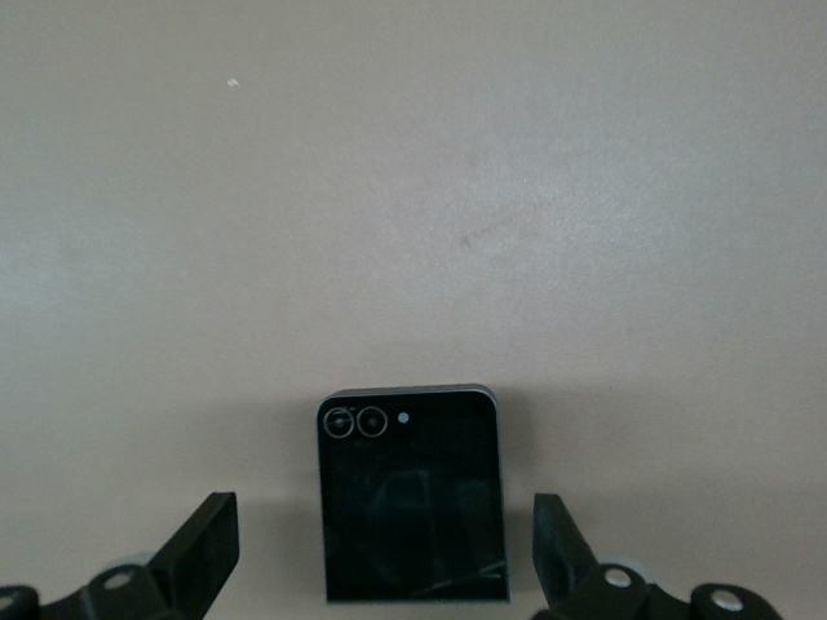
fingertips to the black phone: right 7 mm, up 10 mm, forward 20 mm
